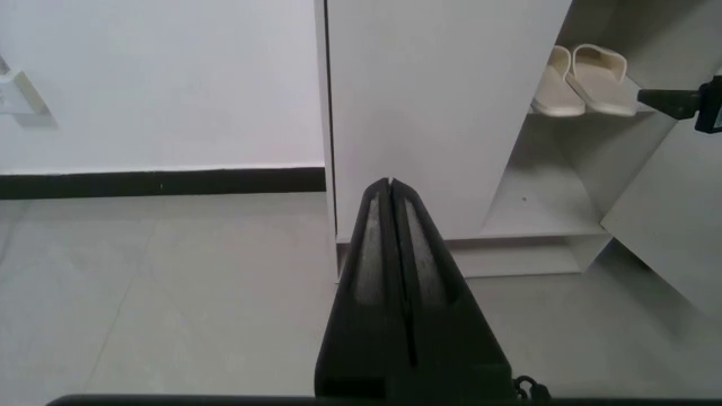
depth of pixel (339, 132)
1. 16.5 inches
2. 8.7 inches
1
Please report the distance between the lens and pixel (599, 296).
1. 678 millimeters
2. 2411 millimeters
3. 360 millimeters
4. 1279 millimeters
1
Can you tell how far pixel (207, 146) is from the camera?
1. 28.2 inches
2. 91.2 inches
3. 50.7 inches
1
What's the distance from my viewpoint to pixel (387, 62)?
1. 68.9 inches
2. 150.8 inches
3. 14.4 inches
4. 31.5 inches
3
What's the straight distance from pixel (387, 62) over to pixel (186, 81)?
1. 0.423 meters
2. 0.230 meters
1
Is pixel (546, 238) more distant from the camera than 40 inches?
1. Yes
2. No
2
